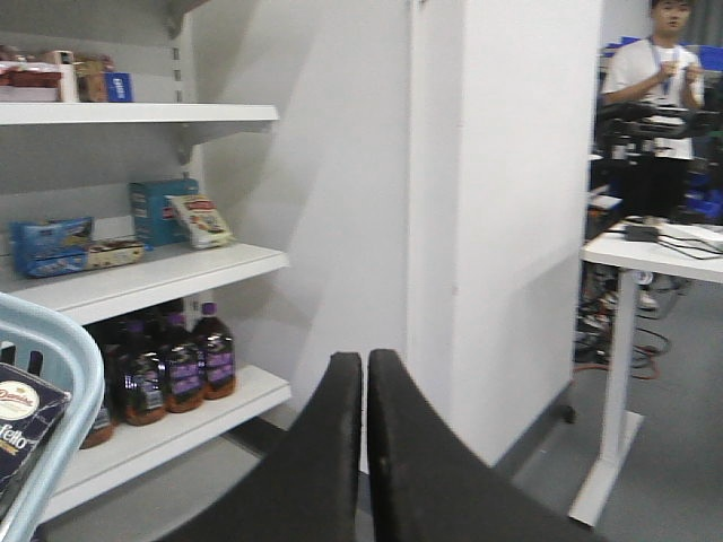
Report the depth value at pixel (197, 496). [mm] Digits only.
1331
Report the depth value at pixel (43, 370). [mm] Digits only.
332
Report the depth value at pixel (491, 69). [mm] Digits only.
1216
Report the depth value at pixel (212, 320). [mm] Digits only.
1295
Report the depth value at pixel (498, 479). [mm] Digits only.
73
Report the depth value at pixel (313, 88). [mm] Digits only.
1364
